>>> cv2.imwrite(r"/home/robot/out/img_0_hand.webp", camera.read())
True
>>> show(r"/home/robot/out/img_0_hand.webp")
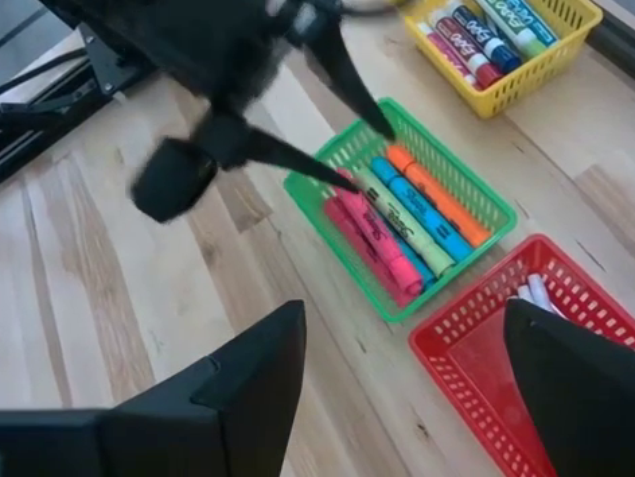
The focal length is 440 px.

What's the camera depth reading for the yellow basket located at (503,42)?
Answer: 14.0 inches.
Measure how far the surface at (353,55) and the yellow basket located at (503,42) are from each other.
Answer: 6.2 inches.
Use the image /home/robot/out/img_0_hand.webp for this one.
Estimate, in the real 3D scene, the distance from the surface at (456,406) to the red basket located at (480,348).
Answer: 2.7 inches.
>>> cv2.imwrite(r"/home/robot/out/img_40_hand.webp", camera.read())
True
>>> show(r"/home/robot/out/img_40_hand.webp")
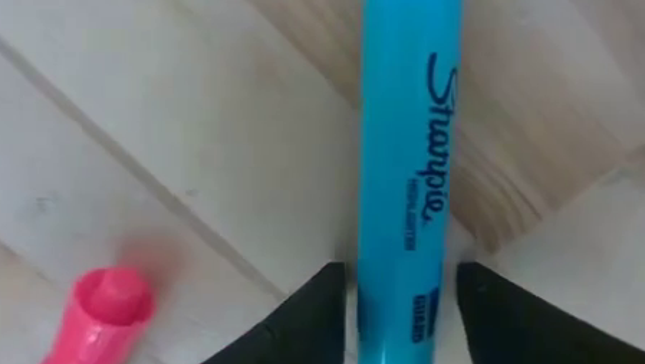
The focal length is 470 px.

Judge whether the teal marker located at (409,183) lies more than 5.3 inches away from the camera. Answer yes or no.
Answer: No.
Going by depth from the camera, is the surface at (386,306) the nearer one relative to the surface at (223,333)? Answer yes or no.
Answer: Yes.
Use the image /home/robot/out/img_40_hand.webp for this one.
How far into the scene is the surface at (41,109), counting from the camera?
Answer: 3.8 inches.
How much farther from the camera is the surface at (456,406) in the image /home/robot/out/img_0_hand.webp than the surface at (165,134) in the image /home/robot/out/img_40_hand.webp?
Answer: 6.2 inches.
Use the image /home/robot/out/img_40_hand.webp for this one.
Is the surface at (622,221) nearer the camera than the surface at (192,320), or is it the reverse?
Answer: The surface at (622,221).
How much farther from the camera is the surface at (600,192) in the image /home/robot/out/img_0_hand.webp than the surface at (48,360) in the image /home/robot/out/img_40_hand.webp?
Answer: 8.1 inches.
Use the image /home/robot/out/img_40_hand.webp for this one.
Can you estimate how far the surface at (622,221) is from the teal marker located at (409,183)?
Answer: 1.8 inches.
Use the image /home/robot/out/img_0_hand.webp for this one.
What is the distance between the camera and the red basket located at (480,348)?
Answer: 12.1 inches.
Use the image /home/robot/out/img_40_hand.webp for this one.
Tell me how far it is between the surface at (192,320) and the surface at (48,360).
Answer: 1.2 inches.
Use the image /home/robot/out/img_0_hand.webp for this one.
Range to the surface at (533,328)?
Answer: 3.3 inches.
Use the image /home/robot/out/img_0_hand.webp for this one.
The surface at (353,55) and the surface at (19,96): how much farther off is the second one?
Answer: 7.6 inches.
